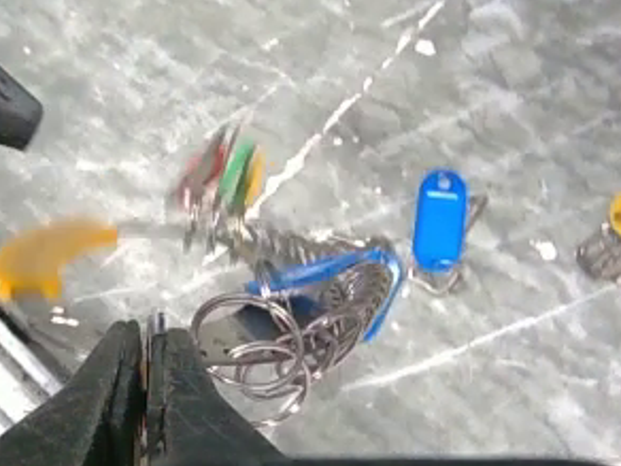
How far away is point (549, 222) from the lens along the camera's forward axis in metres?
0.41

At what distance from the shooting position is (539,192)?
41.2 cm

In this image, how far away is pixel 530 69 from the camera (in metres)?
0.41

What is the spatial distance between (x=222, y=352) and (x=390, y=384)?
0.286 feet

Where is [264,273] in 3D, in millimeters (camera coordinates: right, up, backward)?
(-24, -21, -434)

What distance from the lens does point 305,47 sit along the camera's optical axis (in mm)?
418

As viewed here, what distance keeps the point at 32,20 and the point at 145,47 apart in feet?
0.22

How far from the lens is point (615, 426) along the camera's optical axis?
420mm

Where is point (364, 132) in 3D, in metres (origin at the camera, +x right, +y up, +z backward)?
(0.025, 0.049, -0.420)

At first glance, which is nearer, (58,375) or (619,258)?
(619,258)

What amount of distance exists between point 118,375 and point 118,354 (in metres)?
0.01

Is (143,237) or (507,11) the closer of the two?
(507,11)

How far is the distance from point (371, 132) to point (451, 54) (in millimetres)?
52

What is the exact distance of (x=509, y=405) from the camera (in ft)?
1.40

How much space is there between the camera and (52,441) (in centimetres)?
8.6

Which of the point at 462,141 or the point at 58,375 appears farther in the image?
the point at 58,375

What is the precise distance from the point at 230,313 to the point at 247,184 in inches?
2.69

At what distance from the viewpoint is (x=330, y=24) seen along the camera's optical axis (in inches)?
16.34

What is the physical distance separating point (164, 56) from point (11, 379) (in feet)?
0.67

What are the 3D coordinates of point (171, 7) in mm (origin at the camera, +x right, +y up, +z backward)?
(-72, 116, -425)

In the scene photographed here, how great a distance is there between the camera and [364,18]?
0.41 meters
